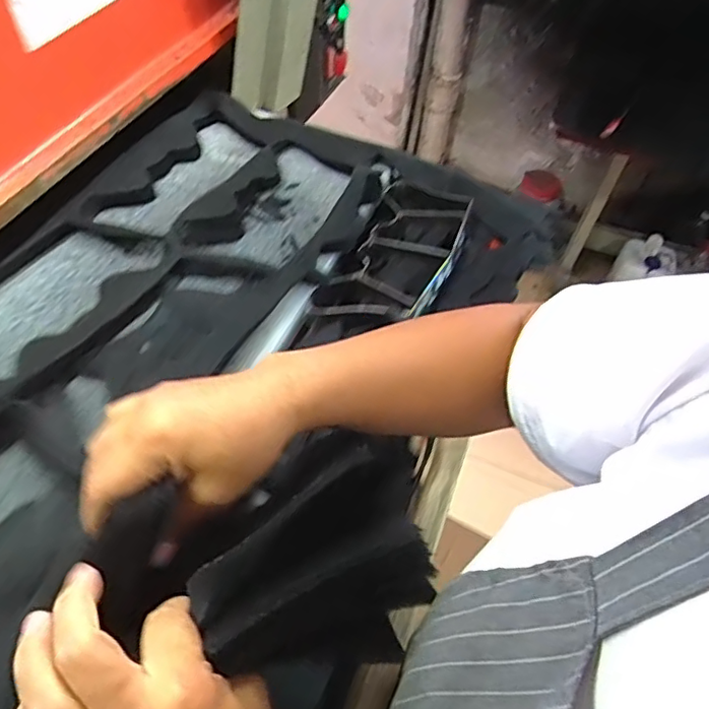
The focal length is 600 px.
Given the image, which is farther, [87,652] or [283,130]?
[283,130]

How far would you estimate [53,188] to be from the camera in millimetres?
730

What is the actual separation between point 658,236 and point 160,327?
75.47 inches

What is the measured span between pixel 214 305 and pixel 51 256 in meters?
0.221

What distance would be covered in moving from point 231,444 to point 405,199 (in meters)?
0.583

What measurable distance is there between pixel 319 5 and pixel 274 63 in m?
0.136

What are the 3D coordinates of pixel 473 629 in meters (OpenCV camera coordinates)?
(0.054, 0.124, 0.272)

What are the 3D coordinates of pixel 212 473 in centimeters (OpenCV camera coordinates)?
(-7.8, 6.6, 33.1)

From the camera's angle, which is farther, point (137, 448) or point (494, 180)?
point (494, 180)

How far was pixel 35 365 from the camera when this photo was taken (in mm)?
574

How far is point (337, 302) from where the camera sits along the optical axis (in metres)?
0.683

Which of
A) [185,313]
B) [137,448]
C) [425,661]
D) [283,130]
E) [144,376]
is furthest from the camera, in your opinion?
[283,130]

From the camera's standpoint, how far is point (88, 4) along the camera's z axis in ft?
2.167

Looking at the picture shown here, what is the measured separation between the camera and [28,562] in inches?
18.63

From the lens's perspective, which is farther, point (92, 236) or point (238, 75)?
point (238, 75)

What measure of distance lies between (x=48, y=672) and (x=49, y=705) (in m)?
0.013

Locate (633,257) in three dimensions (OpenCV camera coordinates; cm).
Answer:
(94.3, -32.8, 203.4)

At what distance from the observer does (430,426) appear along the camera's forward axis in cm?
43.8

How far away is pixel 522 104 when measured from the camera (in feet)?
7.464

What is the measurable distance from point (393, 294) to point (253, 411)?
0.366m

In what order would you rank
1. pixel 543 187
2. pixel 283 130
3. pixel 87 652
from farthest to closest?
pixel 543 187 > pixel 283 130 > pixel 87 652

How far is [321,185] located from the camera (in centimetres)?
81.4

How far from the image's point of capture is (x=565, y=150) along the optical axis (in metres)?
2.310
